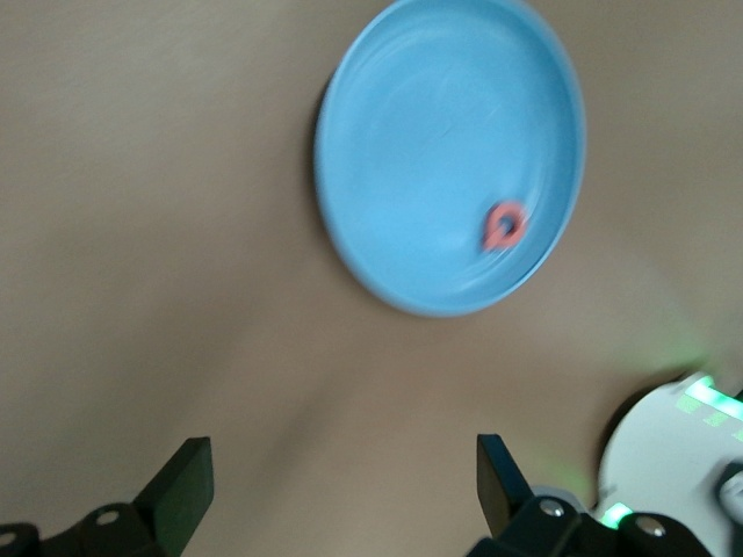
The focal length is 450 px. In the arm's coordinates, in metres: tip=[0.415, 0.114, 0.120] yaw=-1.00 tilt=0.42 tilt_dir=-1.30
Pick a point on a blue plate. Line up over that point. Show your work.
Blue plate: pixel (395, 151)
Spot straight below the gripper: (272, 333)
Offset right in the picture ≈ 0.084 m
Offset up in the picture ≈ 0.109 m
Picture right, in the arm's axes = (cos(yaw), sin(yaw)) = (cos(-1.00), sin(-1.00)) = (0.540, -0.841)
Picture up, in the arm's axes = (-sin(yaw), cos(yaw)) = (0.841, 0.540)
Move = offset right · picture right + offset up · picture up = 0.084 · (0.540, -0.841) + 0.109 · (0.841, 0.540) = (0.137, -0.012) m
New position = tip + move = (0.415, 0.114) + (0.137, -0.012) = (0.552, 0.102) m
Distance to move = √(0.137² + (-0.012)²) = 0.138 m
Lined up before moving (within 0.02 m)? 0.138 ≥ 0.02, so no
